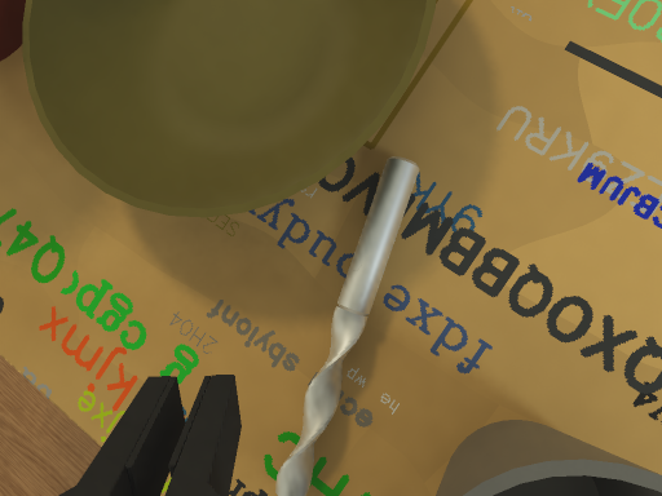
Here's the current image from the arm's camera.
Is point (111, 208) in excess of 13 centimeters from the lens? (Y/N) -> Y
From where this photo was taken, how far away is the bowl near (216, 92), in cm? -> 20.0
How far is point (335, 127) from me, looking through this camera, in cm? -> 17.7
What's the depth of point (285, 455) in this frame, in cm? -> 18.3
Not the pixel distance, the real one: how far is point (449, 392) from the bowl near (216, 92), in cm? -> 15.0
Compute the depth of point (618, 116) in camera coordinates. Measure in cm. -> 17.2
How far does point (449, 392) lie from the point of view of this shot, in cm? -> 17.4
